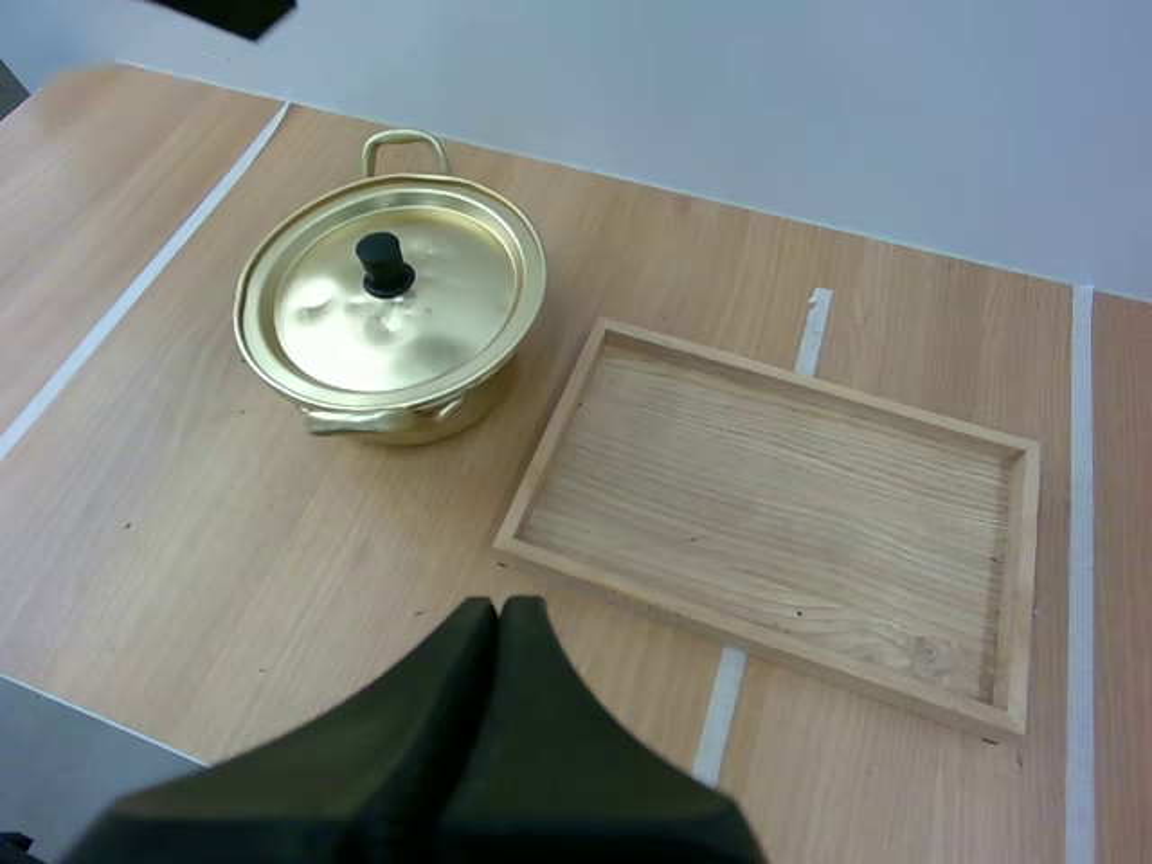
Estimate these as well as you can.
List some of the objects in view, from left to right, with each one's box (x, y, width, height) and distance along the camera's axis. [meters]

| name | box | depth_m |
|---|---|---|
| gold metal pot | [234, 130, 311, 315] | 0.368 |
| wooden tray | [495, 320, 544, 420] | 0.370 |

